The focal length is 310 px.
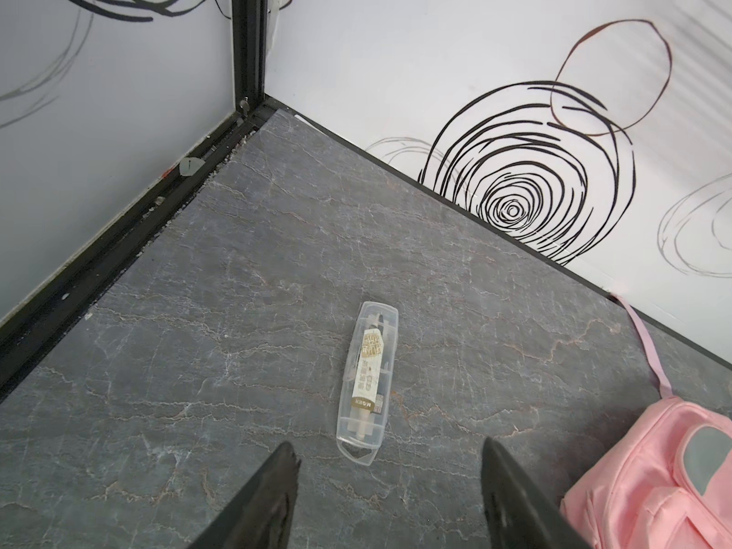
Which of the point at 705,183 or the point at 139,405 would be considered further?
the point at 705,183

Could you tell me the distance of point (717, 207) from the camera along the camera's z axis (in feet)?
1.267

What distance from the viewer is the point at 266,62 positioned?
45.5cm

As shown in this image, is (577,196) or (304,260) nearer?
(304,260)

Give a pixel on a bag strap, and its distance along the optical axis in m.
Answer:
[650,352], 0.458 m

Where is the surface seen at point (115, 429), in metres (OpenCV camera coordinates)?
(-0.177, 0.103, 0.231)

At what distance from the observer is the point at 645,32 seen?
302 mm

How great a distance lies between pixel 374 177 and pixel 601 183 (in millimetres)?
331

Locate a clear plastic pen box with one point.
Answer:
(367, 384)

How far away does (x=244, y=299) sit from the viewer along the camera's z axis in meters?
0.302

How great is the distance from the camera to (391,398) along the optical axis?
301mm

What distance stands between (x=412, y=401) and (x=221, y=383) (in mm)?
176

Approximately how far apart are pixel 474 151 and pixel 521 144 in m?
0.065

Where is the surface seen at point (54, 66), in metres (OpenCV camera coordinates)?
(-0.219, -0.138, 0.238)

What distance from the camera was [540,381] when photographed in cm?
36.7

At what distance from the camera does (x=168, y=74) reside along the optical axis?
0.334 meters

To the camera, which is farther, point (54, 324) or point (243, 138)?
point (243, 138)

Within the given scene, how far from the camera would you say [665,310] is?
0.523 meters

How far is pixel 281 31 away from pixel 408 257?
32.9cm
